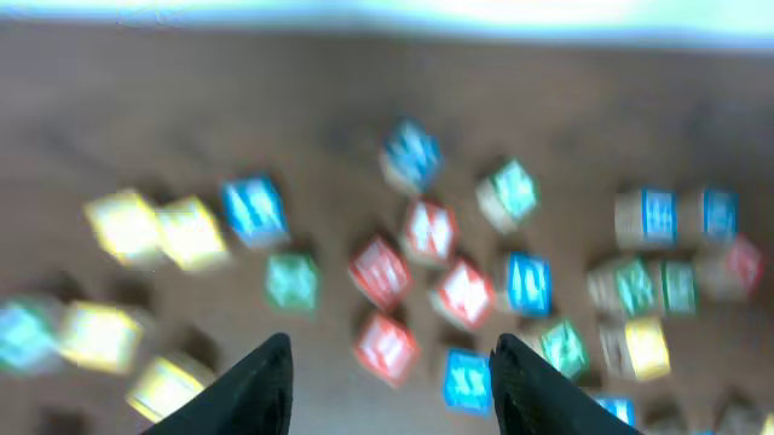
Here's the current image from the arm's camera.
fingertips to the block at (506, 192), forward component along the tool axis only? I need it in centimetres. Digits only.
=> 19.2
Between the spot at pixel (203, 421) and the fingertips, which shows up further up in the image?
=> The fingertips
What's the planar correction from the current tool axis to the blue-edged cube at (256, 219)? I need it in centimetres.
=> left 8.4 / down 3.9
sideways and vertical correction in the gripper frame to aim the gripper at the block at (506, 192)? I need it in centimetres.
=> right 8.4 / down 3.7
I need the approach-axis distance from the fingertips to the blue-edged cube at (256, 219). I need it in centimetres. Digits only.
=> 15.4
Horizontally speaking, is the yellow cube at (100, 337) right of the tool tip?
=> Nope
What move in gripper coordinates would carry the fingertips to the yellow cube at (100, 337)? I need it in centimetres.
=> left 16.6 / down 8.9 / forward 10.0
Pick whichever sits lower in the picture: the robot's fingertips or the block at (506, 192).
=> The robot's fingertips
